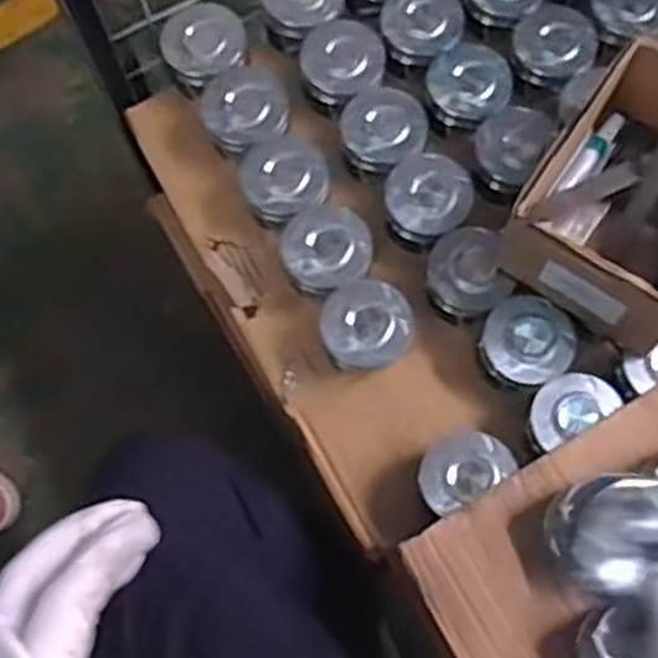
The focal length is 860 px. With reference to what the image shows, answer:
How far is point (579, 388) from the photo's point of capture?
0.676 metres

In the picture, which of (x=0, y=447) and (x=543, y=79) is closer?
(x=543, y=79)

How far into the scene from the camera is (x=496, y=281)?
0.711m

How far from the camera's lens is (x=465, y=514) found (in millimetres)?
642

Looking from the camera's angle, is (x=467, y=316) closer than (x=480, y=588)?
No

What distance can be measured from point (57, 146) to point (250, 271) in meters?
0.559

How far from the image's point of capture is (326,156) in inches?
30.90

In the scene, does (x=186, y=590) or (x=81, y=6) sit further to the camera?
(x=81, y=6)

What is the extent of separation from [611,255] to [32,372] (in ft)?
2.471

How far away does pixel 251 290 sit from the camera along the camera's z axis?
0.771 metres

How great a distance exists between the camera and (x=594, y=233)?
2.333 ft

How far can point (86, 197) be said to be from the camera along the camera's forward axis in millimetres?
1184

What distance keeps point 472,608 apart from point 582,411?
0.577 feet

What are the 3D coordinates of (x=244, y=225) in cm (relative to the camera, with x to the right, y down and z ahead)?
(-7.6, -9.3, 79.2)

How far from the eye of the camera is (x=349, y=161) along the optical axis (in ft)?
2.571

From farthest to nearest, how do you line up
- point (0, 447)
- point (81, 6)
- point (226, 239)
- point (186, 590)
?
point (0, 447)
point (226, 239)
point (81, 6)
point (186, 590)

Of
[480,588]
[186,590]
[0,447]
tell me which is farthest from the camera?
[0,447]

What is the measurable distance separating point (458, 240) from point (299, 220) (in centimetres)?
13.5

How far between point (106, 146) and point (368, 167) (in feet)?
1.783

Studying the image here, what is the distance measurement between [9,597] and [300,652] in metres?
0.267

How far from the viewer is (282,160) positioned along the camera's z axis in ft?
2.439

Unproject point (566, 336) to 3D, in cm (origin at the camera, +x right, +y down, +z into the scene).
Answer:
(19.3, 0.6, 69.0)

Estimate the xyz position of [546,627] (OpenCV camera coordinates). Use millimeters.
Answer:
(160, 220, 615)
